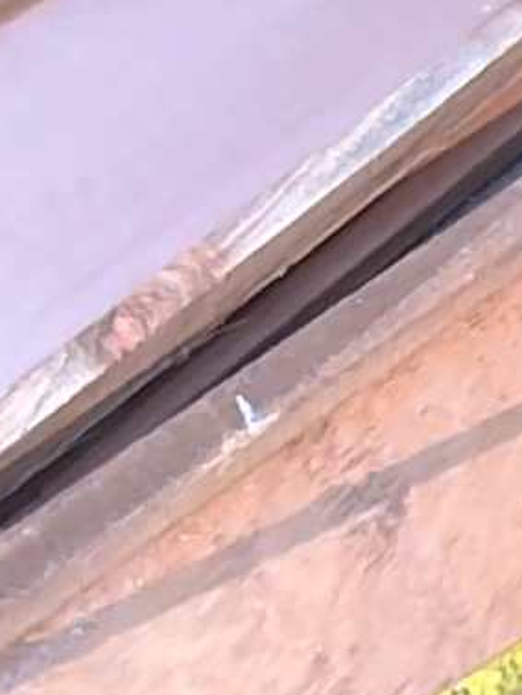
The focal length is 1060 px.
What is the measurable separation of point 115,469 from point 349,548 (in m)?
0.144

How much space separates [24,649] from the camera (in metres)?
0.633

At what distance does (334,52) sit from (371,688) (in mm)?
569

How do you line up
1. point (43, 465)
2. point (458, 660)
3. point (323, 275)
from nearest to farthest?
point (458, 660) < point (43, 465) < point (323, 275)

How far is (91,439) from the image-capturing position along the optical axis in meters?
0.847

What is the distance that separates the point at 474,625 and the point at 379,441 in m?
0.119

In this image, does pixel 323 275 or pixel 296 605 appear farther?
pixel 323 275

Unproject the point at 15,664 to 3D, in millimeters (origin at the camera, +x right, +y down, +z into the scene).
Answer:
(-130, 167, 631)

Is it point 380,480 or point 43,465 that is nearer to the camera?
point 380,480

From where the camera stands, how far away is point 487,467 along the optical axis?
0.659 m

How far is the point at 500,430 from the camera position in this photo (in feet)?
2.190

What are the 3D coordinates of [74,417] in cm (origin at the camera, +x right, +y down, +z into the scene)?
(-13.2, 4.7, 80.0)

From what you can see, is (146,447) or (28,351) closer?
(146,447)

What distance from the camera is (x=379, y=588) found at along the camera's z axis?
0.634m

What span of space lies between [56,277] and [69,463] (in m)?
0.155

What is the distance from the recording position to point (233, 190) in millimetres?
919

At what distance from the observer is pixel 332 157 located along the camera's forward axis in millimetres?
859

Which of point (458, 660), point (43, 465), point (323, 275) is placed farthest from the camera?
point (323, 275)

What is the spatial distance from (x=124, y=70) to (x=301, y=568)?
0.512 metres

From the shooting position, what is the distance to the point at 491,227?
2.163 feet

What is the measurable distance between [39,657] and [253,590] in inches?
4.70

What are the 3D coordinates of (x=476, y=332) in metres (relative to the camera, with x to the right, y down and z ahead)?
(0.142, -0.010, 0.694)

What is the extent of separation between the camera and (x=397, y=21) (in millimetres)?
968
